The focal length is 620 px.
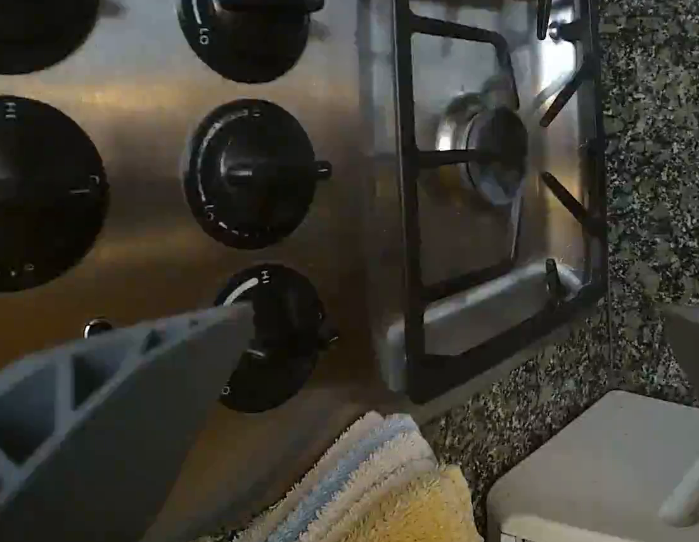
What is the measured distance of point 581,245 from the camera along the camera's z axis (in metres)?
0.49

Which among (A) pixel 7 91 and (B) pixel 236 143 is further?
(B) pixel 236 143

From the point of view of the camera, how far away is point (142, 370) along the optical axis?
8.9cm

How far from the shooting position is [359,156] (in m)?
0.33

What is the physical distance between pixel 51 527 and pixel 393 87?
0.28 m

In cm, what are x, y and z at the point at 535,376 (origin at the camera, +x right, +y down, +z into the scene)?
(14.5, 8.9, 49.6)

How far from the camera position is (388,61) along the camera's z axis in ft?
1.08

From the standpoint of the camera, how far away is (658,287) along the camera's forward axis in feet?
1.73

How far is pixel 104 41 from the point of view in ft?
0.78

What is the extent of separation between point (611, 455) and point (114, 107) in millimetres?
418

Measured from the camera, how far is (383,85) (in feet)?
1.08

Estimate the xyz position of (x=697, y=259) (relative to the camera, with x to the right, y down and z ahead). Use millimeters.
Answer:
(297, -1, 496)

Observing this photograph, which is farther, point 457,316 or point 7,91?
point 457,316

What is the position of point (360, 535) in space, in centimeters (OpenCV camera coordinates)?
(0.3, 10.9, 26.5)

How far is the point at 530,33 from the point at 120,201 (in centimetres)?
30.8

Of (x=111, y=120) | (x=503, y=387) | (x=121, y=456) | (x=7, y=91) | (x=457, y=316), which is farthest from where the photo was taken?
(x=503, y=387)

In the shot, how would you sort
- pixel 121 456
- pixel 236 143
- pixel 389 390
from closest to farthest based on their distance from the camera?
pixel 121 456 < pixel 236 143 < pixel 389 390

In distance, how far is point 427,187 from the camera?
36.4 centimetres

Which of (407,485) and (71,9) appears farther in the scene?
(407,485)

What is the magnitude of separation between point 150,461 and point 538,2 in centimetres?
41.7

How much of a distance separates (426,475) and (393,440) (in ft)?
0.10

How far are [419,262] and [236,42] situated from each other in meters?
0.15

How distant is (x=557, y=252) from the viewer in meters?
0.47
